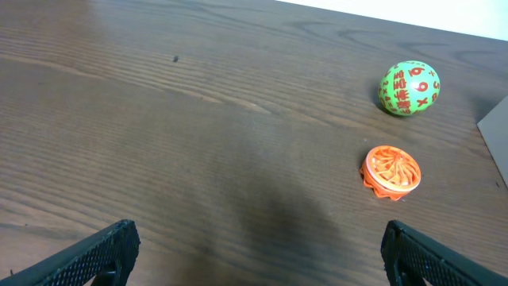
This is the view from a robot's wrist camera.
(1) Were the photo reflected across its vertical midline, where would the green ball at pixel 409,86 end up, left or right?
Solution: Left.
(2) To slide the green ball at pixel 409,86 toward the centre of the photo, which side of it should you push on, left or right?
Solution: Right.
(3) Rotate this image 180 degrees: would the toy at pixel 390,171 then appear higher than the green ball at pixel 409,86?
Solution: Yes.
(4) In a horizontally flipped print of this photo, which half, right or left, should you tell a friend to check for the toy at pixel 390,171?
Solution: Left.
